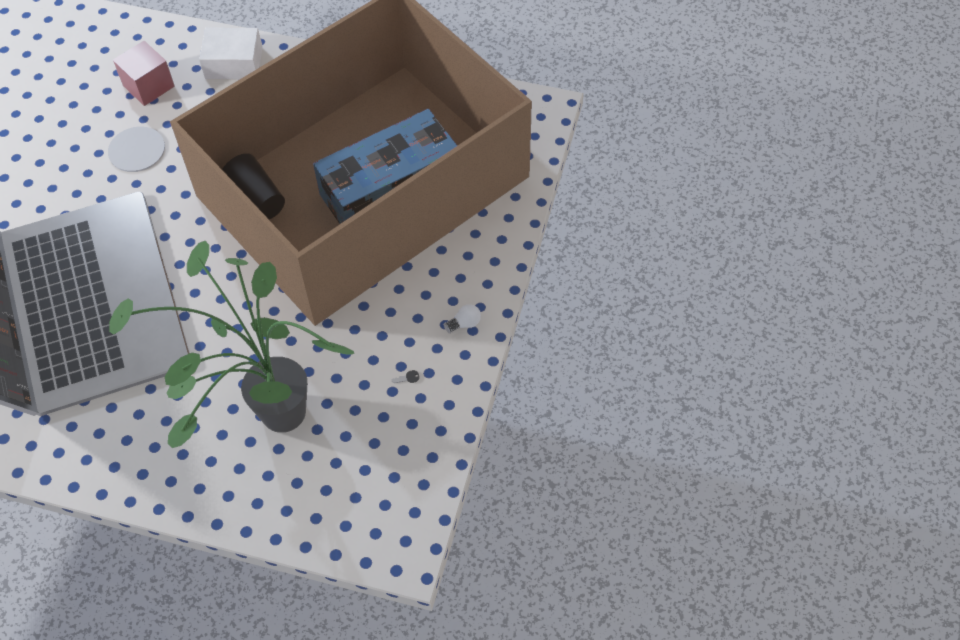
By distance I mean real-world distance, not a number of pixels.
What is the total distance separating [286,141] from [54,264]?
38.8 cm

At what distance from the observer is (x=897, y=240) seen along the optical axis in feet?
8.365

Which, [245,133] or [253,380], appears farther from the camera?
[245,133]

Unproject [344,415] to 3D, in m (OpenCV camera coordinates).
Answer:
(-0.181, 0.128, 1.638)

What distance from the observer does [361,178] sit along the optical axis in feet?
5.719

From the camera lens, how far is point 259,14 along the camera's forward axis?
2.913 meters

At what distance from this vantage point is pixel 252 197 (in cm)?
175.8

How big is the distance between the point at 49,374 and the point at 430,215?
563mm

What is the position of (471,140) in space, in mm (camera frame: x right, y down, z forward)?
(-12, -243, 1660)

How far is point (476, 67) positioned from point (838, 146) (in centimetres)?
121.8

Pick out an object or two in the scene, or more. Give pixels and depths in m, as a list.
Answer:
- cup (255,184): 1.761 m
- bulb (464,318): 1.682 m

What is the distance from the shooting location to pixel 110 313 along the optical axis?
1711 mm

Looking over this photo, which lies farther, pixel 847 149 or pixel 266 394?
pixel 847 149

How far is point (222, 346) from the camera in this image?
169.6 cm

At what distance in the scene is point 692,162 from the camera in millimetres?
2664

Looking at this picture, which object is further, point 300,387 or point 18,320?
point 18,320

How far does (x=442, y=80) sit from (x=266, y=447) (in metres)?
0.632

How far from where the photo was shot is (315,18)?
290.4 centimetres
